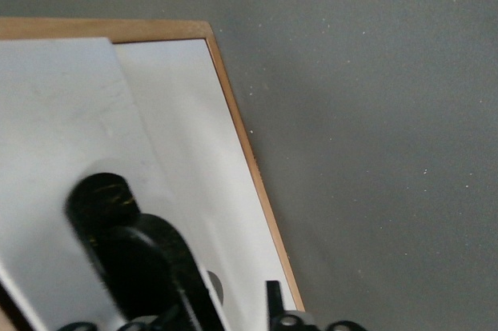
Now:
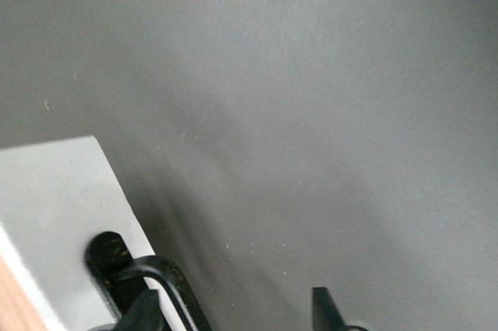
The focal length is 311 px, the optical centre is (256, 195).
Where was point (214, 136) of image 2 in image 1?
out of view
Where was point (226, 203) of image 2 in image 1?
[455, 99]
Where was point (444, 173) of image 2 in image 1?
out of view
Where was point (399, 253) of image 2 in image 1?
out of view
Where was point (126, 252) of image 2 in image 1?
moved
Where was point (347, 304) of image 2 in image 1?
out of view
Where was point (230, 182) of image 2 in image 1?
[477, 60]
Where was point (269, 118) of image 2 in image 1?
out of view
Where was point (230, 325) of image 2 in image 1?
[397, 278]
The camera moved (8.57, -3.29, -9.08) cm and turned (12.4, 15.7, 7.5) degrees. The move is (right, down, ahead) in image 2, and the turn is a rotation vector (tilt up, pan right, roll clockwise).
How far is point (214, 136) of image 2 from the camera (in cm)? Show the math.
Same point in image 1: out of view, so can't triangulate
Depth by eye ≈ 28.8 cm
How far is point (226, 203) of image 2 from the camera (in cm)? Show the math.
Same point in image 1: (455, 99)
Lens distortion: small
With the camera's turn undone = (455, 99) rotated by (-12.4, -15.7, -7.5) degrees = (337, 160)
Shift in x = 337 - 226 = 111 px
Pixels from centre = 337 - 256 = 81 px
Depth = (focal length * move right - pixels from centre * move ahead) / shift = (311 * 8.57 - 81 * (-9.08)) / 111 = (2665.27 - (-735.48)) / 111 = 3400.75 / 111 = 30.6 cm
